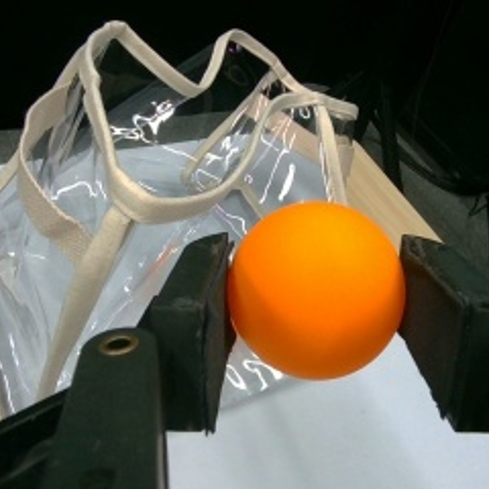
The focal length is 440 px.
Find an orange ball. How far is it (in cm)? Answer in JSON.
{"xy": [318, 337], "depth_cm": 8.2}
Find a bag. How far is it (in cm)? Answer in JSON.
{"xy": [159, 157], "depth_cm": 43.6}
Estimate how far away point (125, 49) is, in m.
0.281
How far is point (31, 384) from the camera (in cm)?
28.7
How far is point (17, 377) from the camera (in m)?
0.288
